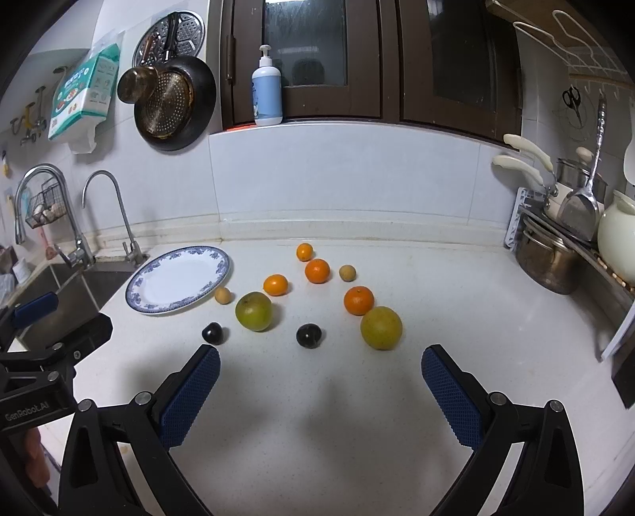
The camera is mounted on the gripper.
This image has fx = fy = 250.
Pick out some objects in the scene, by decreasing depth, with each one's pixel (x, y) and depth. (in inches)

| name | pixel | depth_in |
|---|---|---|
| blue and white plate | [175, 280] | 15.9 |
| yellow-green round fruit | [347, 273] | 15.3 |
| yellow-green round fruit | [222, 295] | 13.5 |
| green round fruit | [254, 310] | 11.3 |
| yellow-green round fruit | [381, 328] | 10.3 |

